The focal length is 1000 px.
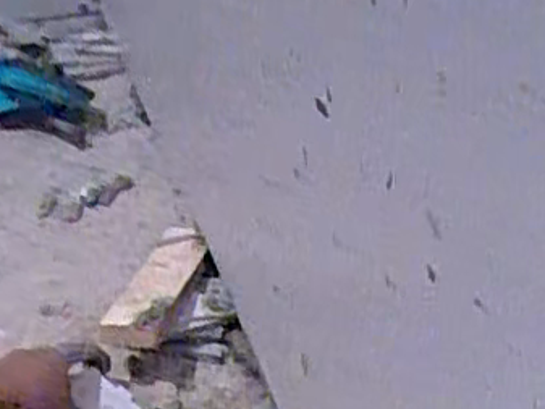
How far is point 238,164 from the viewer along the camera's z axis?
0.971 m

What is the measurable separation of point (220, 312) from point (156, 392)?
0.297 ft

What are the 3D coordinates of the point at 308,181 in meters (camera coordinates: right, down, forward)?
(0.031, -0.019, 0.859)

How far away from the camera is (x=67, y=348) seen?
827mm

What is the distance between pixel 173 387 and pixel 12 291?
221mm

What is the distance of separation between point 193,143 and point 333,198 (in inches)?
10.41

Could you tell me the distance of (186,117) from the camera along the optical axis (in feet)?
3.514

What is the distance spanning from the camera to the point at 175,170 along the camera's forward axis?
111.0cm

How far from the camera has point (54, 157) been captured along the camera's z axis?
112.0 centimetres

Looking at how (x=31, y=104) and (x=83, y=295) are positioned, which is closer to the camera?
(x=83, y=295)

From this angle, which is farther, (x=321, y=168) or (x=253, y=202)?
(x=253, y=202)

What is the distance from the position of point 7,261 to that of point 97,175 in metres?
0.144

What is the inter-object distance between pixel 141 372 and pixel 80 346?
5.4cm

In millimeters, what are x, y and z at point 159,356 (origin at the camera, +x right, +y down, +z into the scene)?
(-94, 128, 843)

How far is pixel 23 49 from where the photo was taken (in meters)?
1.196

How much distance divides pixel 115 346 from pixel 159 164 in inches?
14.02

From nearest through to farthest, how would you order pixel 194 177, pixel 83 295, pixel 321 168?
pixel 321 168
pixel 83 295
pixel 194 177

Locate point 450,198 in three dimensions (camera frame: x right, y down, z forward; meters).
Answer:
(0.124, -0.005, 0.687)

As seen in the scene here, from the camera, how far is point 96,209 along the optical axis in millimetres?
1033

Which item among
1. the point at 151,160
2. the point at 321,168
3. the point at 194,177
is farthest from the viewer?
the point at 151,160

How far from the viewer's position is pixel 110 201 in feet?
3.424

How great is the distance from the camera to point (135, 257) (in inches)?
37.36

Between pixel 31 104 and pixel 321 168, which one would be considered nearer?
pixel 321 168
